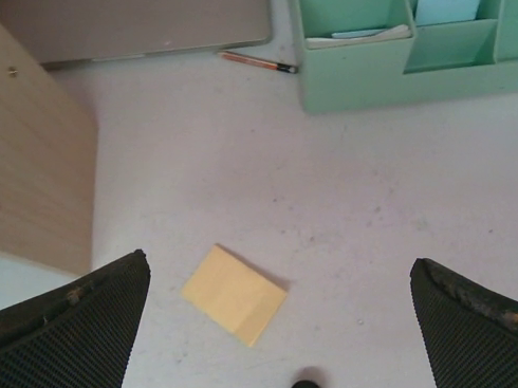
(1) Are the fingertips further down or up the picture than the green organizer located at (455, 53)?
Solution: The fingertips are further down in the picture.
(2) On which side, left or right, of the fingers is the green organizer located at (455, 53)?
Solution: For the green organizer located at (455, 53), it's right.
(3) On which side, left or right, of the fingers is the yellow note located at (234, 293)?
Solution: For the yellow note located at (234, 293), it's left.
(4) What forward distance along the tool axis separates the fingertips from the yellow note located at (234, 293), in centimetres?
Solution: Approximately 9.0cm.
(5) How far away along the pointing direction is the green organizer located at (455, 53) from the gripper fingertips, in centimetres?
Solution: Roughly 26.8cm.
